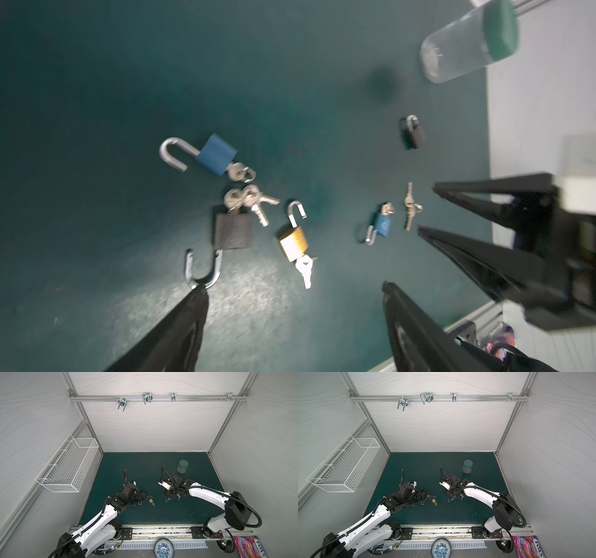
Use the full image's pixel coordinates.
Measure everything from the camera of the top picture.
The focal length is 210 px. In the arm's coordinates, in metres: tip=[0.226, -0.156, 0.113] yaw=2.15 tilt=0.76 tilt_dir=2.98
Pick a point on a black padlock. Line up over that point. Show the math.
Black padlock: pixel (233, 230)
Where the gripper would land: (228, 249)
Error right in the picture ≈ 0.004 m
Error up in the picture ≈ 0.015 m
Picture right, in the arm's axes = (cos(yaw), sin(yaw)) = (cos(2.15), sin(2.15)) = (-0.547, 0.837)
Picture up, in the arm's axes = (-sin(yaw), cos(yaw)) = (-0.837, -0.547)
Move = error right × picture right + error up × picture up = 0.004 × (-0.547, 0.837) + 0.015 × (-0.837, -0.547) = (-0.015, -0.005) m
Goal = tip + move = (0.226, -0.156) + (-0.015, -0.005) = (0.211, -0.161) m
Length of the move = √((-0.015)² + (-0.005)²) = 0.016 m
Lined up before moving (within 0.02 m)? 0.016 < 0.02, so yes
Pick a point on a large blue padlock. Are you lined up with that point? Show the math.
Large blue padlock: pixel (216, 154)
Where the gripper would land: (228, 249)
Error right in the picture ≈ -0.012 m
Error up in the picture ≈ 0.075 m
Picture right, in the arm's axes = (cos(yaw), sin(yaw)) = (cos(2.15), sin(2.15)) = (-0.547, 0.837)
Picture up, in the arm's axes = (-sin(yaw), cos(yaw)) = (-0.837, -0.547)
Move = error right × picture right + error up × picture up = -0.012 × (-0.547, 0.837) + 0.075 × (-0.837, -0.547) = (-0.056, -0.051) m
Goal = tip + move = (0.226, -0.156) + (-0.056, -0.051) = (0.170, -0.207) m
Length of the move = √((-0.056)² + (-0.051)²) = 0.076 m
Lined up (within 0.02 m)? 0.076 ≥ 0.02, so no
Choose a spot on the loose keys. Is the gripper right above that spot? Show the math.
Loose keys: pixel (409, 206)
Where the gripper would land: (228, 249)
Error right in the picture ≈ 0.291 m
Error up in the picture ≈ 0.023 m
Picture right, in the arm's axes = (cos(yaw), sin(yaw)) = (cos(2.15), sin(2.15)) = (-0.547, 0.837)
Picture up, in the arm's axes = (-sin(yaw), cos(yaw)) = (-0.837, -0.547)
Move = error right × picture right + error up × picture up = 0.291 × (-0.547, 0.837) + 0.023 × (-0.837, -0.547) = (-0.178, 0.231) m
Goal = tip + move = (0.226, -0.156) + (-0.178, 0.231) = (0.048, 0.075) m
Length of the move = √((-0.178)² + 0.231²) = 0.292 m
Lined up (within 0.02 m)? 0.292 ≥ 0.02, so no
